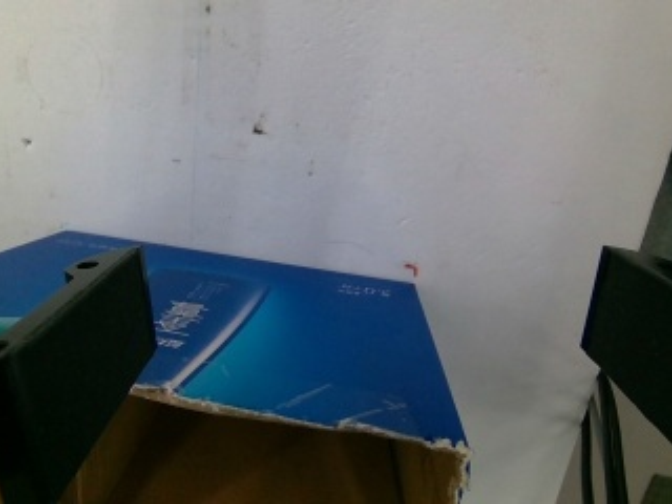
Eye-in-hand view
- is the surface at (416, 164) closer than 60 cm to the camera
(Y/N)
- Y.
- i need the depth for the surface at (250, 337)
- Approximately 20.5 cm.
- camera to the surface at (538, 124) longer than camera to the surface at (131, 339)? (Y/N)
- Y.
